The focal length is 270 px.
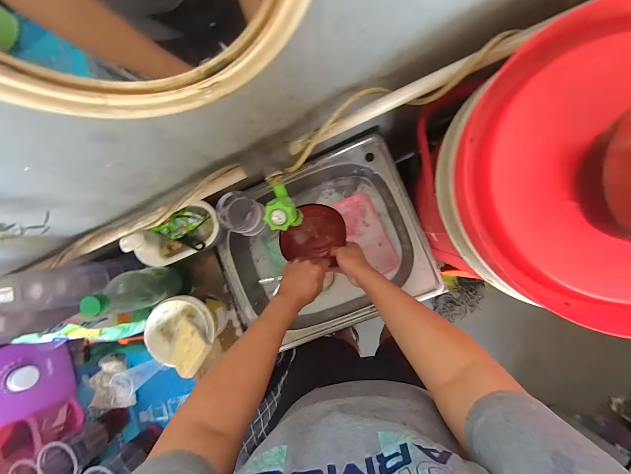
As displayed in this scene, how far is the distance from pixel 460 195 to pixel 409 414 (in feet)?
1.012

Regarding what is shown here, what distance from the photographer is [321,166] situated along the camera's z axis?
2.108 feet

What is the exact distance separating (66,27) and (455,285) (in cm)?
143.0

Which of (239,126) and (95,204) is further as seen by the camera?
(95,204)

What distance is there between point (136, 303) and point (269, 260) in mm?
374

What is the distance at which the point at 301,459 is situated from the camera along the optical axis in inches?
10.69

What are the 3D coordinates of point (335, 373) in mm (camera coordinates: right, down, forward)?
(61, 414, 808)

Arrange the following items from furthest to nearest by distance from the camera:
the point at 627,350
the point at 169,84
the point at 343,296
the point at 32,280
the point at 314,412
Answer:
the point at 627,350, the point at 343,296, the point at 32,280, the point at 314,412, the point at 169,84

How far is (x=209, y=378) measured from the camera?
37.8 centimetres

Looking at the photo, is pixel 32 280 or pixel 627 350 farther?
pixel 627 350

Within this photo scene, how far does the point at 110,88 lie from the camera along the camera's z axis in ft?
0.766

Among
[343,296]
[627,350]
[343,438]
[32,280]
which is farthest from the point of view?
[627,350]

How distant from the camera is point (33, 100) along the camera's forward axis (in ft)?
0.664

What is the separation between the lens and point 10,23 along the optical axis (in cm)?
76.2

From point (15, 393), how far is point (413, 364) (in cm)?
87.0

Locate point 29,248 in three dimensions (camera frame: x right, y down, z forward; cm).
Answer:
(-73.2, 3.0, 68.4)

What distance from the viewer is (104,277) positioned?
55.1 centimetres

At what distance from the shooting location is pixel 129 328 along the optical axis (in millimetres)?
580

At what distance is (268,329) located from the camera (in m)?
0.457

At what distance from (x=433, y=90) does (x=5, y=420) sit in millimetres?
1088

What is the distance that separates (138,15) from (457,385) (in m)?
0.886

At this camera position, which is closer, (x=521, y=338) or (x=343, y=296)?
(x=343, y=296)

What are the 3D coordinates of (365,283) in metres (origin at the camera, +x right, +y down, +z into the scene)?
(0.096, 0.089, 0.513)
